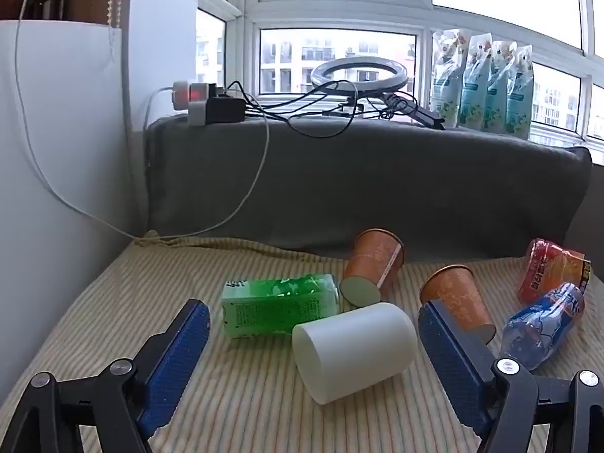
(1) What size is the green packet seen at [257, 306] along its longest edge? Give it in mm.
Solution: Estimated 113 millimeters.
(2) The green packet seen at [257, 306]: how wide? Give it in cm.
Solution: 5.5 centimeters
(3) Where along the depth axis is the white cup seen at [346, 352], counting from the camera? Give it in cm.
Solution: 22.5 centimeters from the camera.
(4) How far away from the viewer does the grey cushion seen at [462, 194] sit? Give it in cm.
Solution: Looks like 47.7 centimeters.
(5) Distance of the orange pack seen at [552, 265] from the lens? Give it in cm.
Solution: Roughly 31.6 centimeters from the viewpoint.
